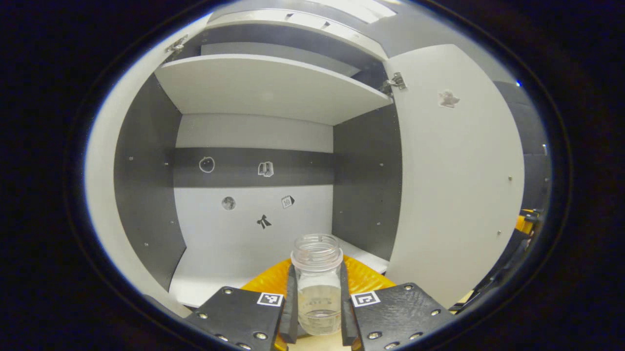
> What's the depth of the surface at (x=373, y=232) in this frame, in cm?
36 cm
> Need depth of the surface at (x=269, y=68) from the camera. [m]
0.20 m
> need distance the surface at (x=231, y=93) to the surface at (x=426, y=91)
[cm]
42 cm
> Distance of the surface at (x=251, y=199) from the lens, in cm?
40 cm
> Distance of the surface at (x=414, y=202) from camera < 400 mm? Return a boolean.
true
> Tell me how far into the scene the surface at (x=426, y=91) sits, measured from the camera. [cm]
21 cm
